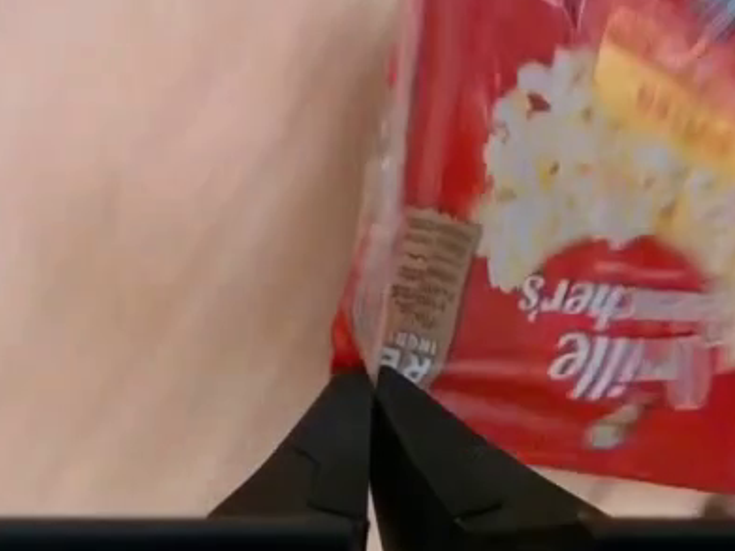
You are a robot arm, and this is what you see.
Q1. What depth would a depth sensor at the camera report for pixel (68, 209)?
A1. 0.111 meters

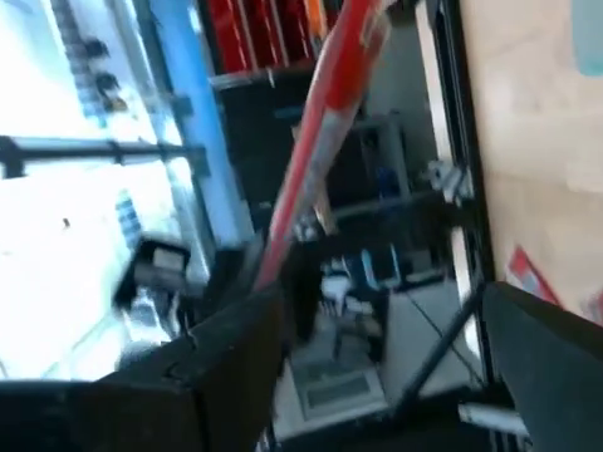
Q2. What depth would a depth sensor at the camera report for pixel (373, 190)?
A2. 3.434 meters

